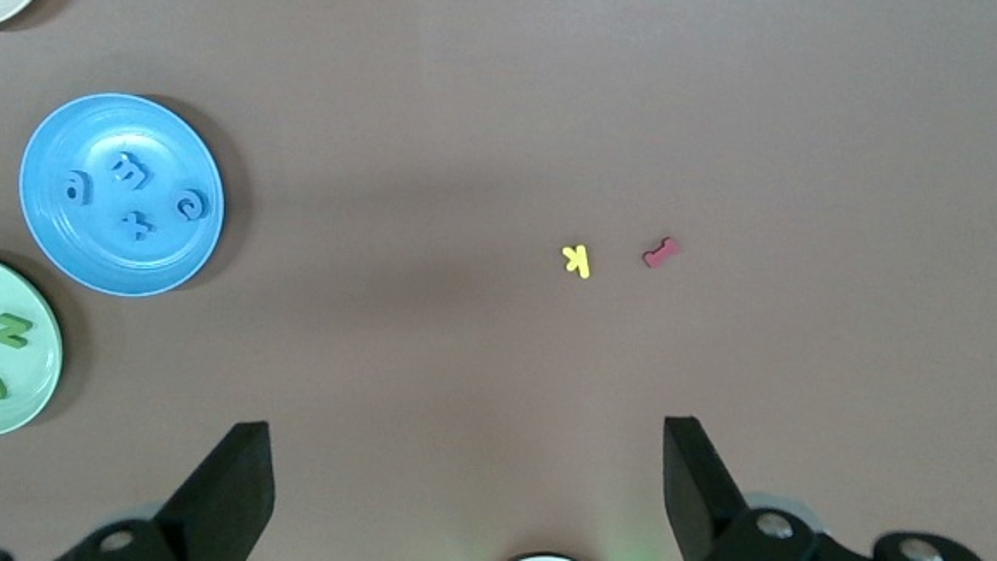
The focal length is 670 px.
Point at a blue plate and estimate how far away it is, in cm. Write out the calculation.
Pixel: (80, 248)
Endpoints: (19, 195), (224, 195)
Size in the image = 224 − 19 = 205 px
Actual size ≈ 20.1 cm
Distance from the camera = focal length × actual size / size in the image = 670 × 20.1 / 205 = 65.7 cm
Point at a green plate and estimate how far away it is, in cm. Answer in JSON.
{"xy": [26, 398], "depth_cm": 68.6}
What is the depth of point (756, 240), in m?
0.645
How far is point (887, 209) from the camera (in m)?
0.635
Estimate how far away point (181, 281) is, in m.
0.640
